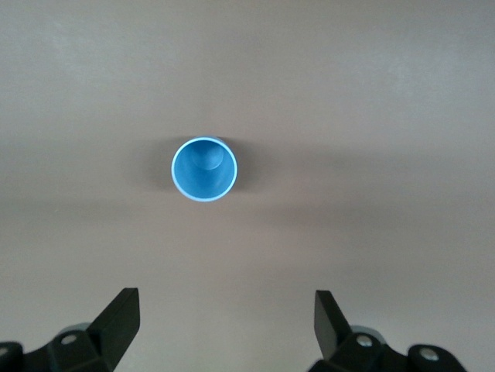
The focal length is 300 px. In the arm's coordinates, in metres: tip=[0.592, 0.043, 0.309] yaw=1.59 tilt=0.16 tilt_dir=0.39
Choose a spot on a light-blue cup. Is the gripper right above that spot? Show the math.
Light-blue cup: pixel (203, 163)
Where the gripper would land: (228, 189)
Error right in the picture ≈ -0.037 m
Error up in the picture ≈ 0.016 m
Picture right, in the arm's axes = (cos(yaw), sin(yaw)) = (cos(1.59), sin(1.59)) = (-0.019, 1.000)
Picture up, in the arm's axes = (-sin(yaw), cos(yaw)) = (-1.000, -0.019)
Move = error right × picture right + error up × picture up = -0.037 × (-0.019, 1.000) + 0.016 × (-1.000, -0.019) = (-0.015, -0.037) m
New position = tip + move = (0.592, 0.043) + (-0.015, -0.037) = (0.577, 0.006) m
Distance to move = √((-0.015)² + (-0.037)²) = 0.040 m
Lined up (within 0.02 m)? 0.040 ≥ 0.02, so no
